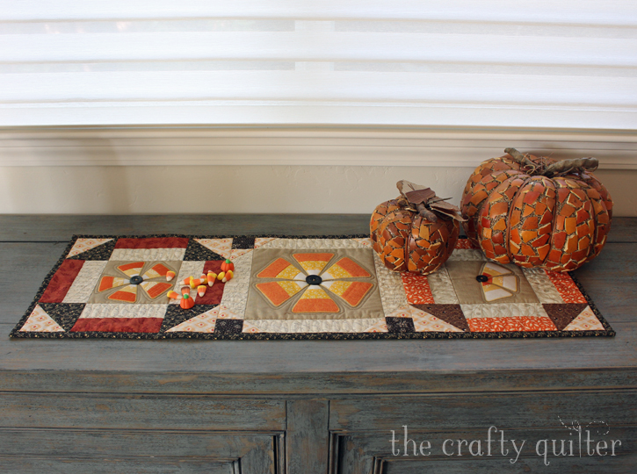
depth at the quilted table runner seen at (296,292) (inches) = 40
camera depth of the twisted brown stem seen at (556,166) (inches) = 40
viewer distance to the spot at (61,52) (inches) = 42
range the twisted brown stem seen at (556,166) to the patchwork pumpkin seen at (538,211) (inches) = 4
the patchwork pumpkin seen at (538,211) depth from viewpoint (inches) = 38
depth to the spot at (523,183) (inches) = 39
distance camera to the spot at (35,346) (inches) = 37
